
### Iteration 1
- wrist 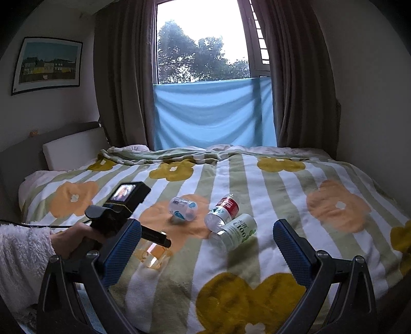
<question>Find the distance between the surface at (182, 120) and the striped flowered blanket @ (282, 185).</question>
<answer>94.9 cm</answer>
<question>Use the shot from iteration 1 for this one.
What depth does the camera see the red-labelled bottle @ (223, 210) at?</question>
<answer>38.7 cm</answer>
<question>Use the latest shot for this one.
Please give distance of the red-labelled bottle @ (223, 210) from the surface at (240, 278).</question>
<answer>17.5 cm</answer>

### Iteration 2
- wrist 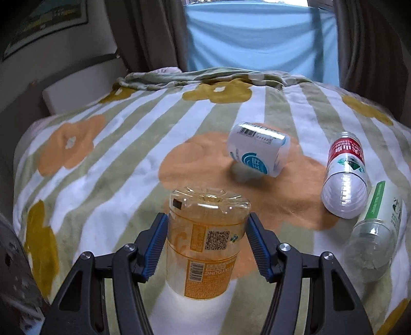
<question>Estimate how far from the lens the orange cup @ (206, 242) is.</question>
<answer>9.8 cm</answer>
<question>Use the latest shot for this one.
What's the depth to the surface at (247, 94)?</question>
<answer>41.6 cm</answer>
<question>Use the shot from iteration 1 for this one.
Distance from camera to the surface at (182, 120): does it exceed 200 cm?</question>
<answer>no</answer>
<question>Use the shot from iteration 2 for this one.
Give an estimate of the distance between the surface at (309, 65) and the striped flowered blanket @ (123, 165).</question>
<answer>109.6 cm</answer>
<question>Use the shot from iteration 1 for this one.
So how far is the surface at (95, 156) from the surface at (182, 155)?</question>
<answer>72.0 cm</answer>
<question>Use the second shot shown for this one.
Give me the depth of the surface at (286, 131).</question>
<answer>26.6 cm</answer>
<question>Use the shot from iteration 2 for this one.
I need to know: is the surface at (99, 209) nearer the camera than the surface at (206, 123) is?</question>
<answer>yes</answer>
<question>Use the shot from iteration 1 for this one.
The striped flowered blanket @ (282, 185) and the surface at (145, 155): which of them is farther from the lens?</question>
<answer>the surface at (145, 155)</answer>
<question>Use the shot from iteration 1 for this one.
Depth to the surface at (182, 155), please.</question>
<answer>90.1 cm</answer>
